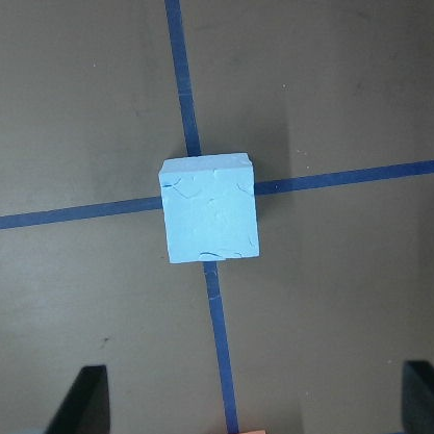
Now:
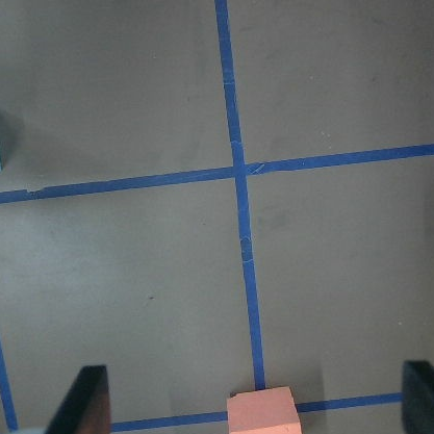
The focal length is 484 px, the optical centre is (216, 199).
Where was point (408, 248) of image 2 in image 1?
[399, 279]
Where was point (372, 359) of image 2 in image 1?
[358, 400]
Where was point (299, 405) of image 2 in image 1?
out of view
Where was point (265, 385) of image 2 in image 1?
[239, 430]
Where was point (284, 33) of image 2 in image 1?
[250, 32]
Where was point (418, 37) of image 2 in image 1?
[413, 34]
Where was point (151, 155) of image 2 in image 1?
[96, 180]
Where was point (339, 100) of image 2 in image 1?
[318, 111]
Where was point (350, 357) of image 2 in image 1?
[333, 398]
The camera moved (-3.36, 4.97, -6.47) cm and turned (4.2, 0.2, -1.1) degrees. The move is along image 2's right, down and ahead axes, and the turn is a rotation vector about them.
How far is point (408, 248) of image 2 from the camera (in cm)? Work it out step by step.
Same point in image 1: (399, 279)
Lens distortion: small
Corrected for the turn = (399, 279) rotated by (-4.2, -0.2, 1.1) degrees = (398, 319)
Parallax in y = 319 - 248 = 71 px
Pixels from centre = 319 - 199 = 120 px
Depth = (focal length * move down - pixels from centre * move ahead) / parallax = (484 * 4.97 - 120 * (-6.47)) / 71 = (2405.48 - (-776.4)) / 71 = 3181.88 / 71 = 44.8 cm
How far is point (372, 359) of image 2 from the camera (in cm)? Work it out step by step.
Same point in image 1: (358, 400)
Lens distortion: small
Corrected for the turn = (358, 400) rotated by (-4.2, -0.2, 1.1) degrees = (357, 446)
Parallax in y = 446 - 359 = 87 px
Pixels from centre = 446 - 199 = 247 px
Depth = (focal length * move down - pixels from centre * move ahead) / parallax = (484 * 4.97 - 247 * (-6.47)) / 87 = (2405.48 - (-1598.09)) / 87 = 4003.57 / 87 = 46.0 cm
